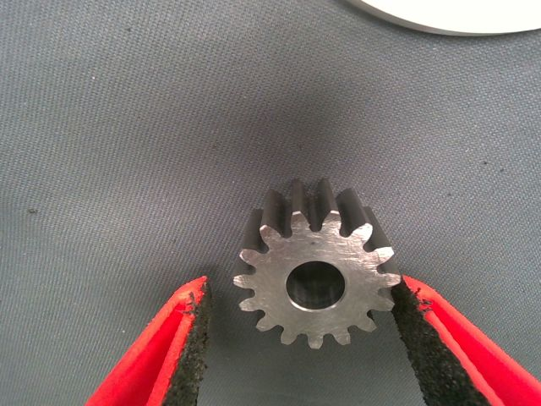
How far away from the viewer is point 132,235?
0.346 ft

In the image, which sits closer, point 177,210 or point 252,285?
point 252,285

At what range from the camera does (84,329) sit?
0.400 ft

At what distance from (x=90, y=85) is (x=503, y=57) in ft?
0.354

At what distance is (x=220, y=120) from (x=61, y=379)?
4.98 inches

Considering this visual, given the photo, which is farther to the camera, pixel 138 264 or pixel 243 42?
pixel 138 264

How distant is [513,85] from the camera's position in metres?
0.083

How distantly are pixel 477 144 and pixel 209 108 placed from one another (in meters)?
0.074

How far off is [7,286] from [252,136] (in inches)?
4.15

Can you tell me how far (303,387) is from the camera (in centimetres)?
12.7

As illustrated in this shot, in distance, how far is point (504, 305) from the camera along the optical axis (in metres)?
0.108

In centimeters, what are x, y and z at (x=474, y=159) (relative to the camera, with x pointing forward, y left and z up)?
(9.1, -5.6, 1.4)

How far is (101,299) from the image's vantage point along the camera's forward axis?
116 millimetres

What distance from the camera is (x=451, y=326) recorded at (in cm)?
7.1

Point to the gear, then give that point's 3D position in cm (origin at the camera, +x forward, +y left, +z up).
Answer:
(316,275), at (9.2, -1.2, -1.8)

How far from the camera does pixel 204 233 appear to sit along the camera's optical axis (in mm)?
104

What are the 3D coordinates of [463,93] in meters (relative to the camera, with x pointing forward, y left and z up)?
(0.084, -0.050, 0.030)
